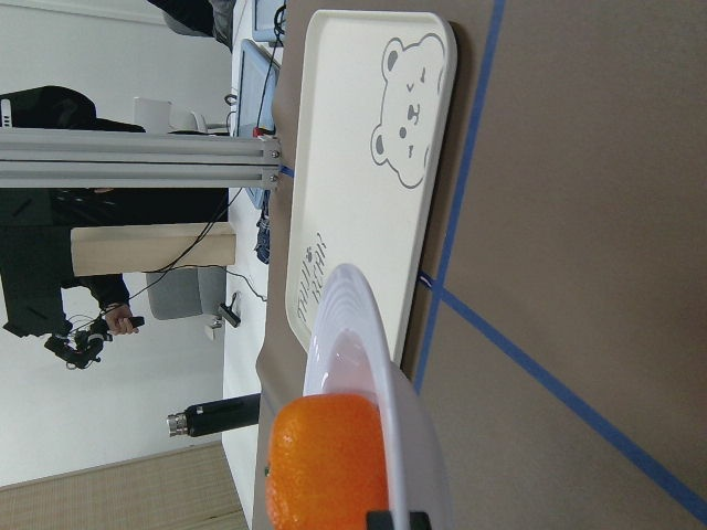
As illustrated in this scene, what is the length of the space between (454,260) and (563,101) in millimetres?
132

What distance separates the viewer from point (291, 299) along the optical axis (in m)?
0.675

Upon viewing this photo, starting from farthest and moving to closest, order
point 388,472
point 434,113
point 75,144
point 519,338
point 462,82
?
point 75,144, point 434,113, point 462,82, point 519,338, point 388,472

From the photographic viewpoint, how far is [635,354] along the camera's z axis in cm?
24.7

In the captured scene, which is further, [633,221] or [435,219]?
[435,219]

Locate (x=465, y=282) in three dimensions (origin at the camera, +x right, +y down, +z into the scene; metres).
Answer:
(0.078, 0.013, 0.356)

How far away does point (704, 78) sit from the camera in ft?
0.687

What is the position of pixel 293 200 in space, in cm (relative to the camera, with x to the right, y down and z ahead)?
(-7.3, -7.6, 61.4)

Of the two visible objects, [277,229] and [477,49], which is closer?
[477,49]

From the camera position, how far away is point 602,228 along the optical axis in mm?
258

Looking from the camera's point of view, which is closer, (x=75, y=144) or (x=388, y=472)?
(x=388, y=472)

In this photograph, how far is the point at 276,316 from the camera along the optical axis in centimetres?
73.3

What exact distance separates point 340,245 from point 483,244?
0.706 feet

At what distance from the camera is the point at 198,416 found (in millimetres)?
938

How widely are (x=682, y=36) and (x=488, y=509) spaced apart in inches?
12.07

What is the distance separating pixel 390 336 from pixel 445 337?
0.241 feet

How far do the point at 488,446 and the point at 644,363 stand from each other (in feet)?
0.460

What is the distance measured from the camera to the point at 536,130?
0.952 feet

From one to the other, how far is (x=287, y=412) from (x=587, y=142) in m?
0.199

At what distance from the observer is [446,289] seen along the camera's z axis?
0.377m

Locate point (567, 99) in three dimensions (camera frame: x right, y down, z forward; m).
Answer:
(0.113, -0.087, 0.270)

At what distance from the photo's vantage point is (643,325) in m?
0.242

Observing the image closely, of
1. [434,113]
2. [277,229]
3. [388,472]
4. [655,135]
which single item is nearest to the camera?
[388,472]
